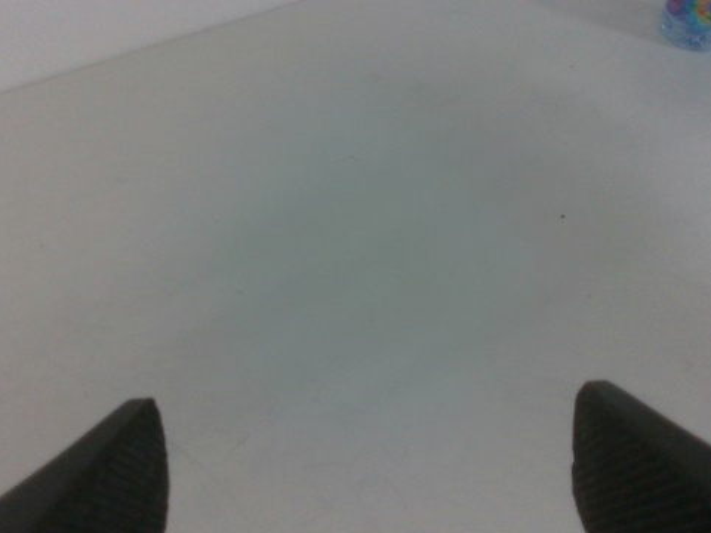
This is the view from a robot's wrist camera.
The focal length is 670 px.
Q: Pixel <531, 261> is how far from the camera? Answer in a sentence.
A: Along the camera's viewing axis, pixel <531, 261> is 16.8 inches out.
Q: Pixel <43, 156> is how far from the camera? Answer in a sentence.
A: Along the camera's viewing axis, pixel <43, 156> is 19.3 inches out.
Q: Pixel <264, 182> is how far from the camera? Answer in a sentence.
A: Along the camera's viewing axis, pixel <264, 182> is 18.6 inches out.
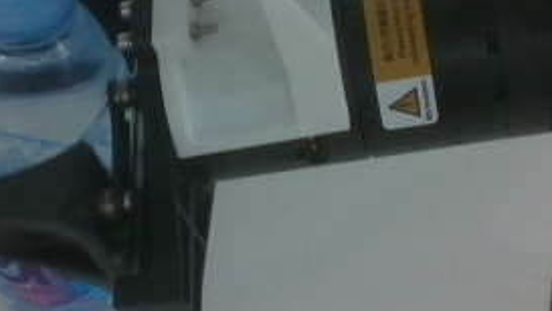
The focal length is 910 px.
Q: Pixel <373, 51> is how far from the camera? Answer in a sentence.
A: Along the camera's viewing axis, pixel <373, 51> is 9.5 inches out.
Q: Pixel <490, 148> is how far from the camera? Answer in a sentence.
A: Along the camera's viewing axis, pixel <490, 148> is 16.0 inches out.
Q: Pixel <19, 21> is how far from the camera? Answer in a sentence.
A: Along the camera's viewing axis, pixel <19, 21> is 9.2 inches out.
